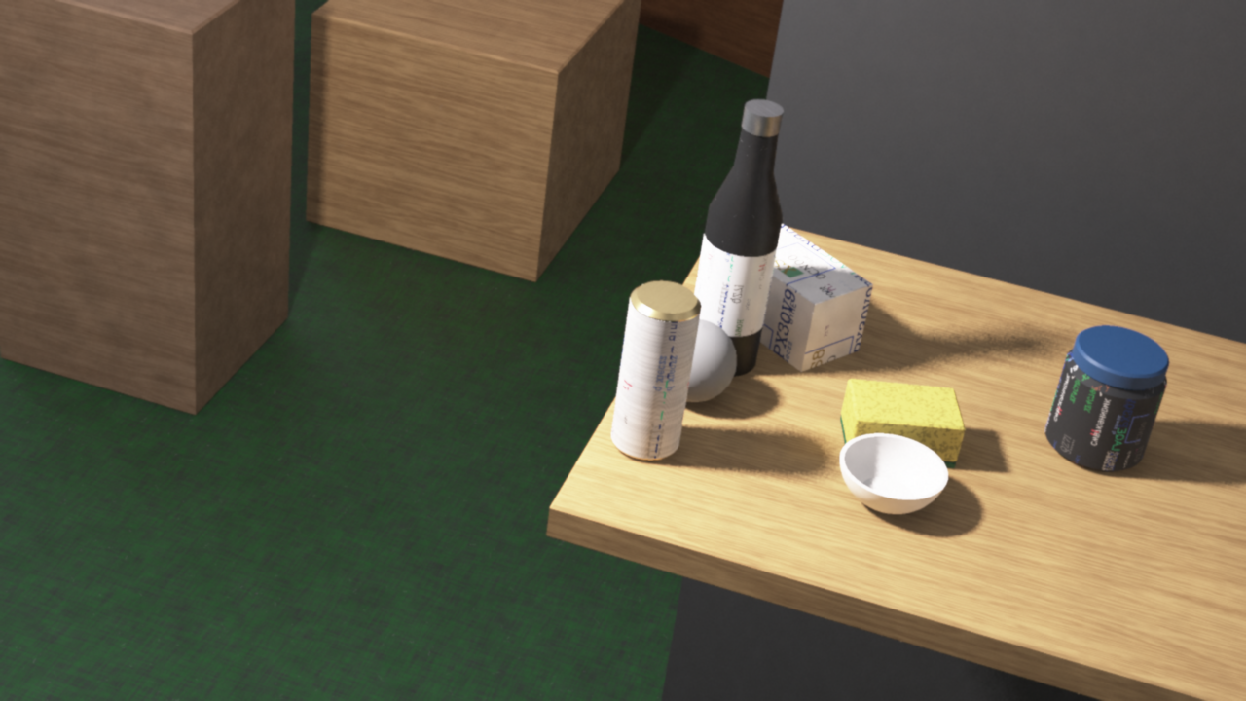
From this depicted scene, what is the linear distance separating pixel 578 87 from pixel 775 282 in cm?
190.0

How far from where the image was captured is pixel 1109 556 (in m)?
1.393

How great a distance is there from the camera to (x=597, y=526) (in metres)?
1.360

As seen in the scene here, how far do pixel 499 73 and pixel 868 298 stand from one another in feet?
5.945

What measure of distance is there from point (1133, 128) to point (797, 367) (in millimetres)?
478

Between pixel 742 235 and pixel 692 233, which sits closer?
pixel 742 235

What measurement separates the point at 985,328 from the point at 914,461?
0.260m

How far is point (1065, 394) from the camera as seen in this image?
4.828 ft

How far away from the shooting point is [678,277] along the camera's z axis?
3.546 meters

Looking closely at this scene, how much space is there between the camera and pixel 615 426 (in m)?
1.424

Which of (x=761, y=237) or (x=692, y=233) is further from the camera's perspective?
(x=692, y=233)

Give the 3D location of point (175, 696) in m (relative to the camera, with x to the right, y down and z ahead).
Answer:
(-0.594, 0.460, 2.471)

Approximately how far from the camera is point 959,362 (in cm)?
159.8

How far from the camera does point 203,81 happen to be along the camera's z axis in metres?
2.709

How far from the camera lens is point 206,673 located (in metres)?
2.514

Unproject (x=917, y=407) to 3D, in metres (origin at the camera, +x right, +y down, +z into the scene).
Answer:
(0.231, 0.045, 1.458)

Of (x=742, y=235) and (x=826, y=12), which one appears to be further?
(x=826, y=12)
